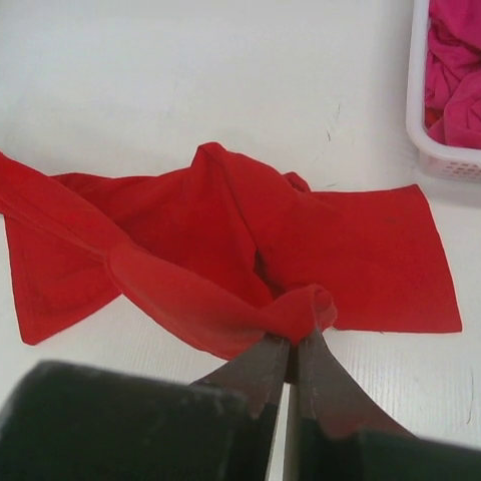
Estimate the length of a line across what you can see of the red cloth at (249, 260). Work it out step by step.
Actual span ≈ 50.3 cm
Edge pixels: (6, 227), (452, 289)
Span in pixels = √((452 - 6)² + (289 - 227)²) = 450 px
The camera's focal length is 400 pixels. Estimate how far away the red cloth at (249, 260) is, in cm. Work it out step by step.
Distance from the camera = focal length · actual span / span in pixels = 400 · 50.3 / 450 = 44.7 cm
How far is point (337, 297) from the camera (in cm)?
41.2
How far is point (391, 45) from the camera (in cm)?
52.6
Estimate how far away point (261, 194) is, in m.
0.42
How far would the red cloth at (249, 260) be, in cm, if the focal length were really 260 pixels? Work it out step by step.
Distance from the camera = focal length · actual span / span in pixels = 260 · 50.3 / 450 = 29.1 cm
